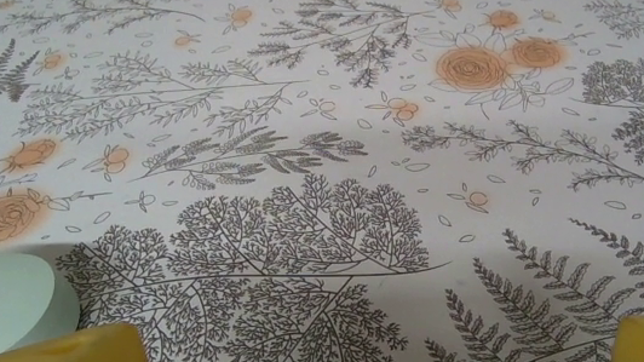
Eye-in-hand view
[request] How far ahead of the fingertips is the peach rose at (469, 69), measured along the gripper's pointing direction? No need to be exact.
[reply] It's 20 cm.
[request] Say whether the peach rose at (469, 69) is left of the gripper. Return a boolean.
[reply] False
